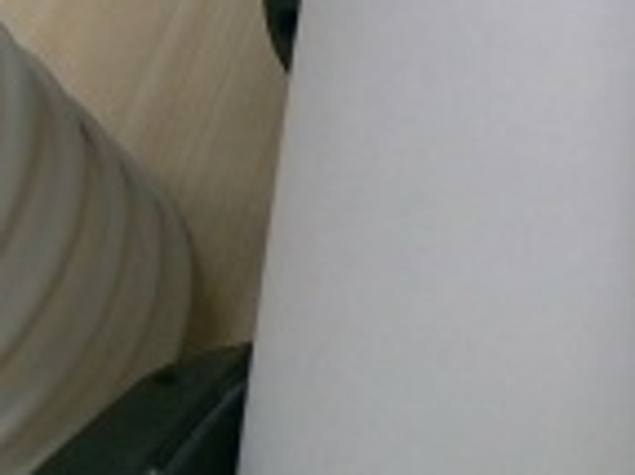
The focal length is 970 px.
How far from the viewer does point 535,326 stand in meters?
0.054

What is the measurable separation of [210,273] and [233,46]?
2.26 inches

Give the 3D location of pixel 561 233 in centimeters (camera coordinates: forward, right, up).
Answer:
(5.4, 1.4, 0.0)

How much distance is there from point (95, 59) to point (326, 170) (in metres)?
0.185

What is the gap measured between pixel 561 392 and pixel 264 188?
0.155m

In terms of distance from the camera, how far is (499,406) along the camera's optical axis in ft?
0.179

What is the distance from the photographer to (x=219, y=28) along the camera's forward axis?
0.764 feet

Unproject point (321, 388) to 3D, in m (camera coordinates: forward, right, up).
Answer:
(0.063, 0.000, -0.010)

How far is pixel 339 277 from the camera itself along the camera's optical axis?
6.4 centimetres

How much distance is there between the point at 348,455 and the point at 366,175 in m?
0.018

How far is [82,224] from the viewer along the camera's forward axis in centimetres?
17.0

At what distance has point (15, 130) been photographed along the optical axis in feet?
0.521

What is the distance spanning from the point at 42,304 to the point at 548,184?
12.1cm

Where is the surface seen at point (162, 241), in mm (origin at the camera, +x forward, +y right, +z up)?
(191, -27, -1)

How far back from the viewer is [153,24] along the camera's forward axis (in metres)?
0.242

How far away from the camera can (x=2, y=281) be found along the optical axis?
15.6cm

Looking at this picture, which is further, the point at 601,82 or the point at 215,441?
the point at 215,441

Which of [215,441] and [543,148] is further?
[215,441]

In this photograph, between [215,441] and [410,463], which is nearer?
[410,463]

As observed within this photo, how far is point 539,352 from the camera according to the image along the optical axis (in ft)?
0.176
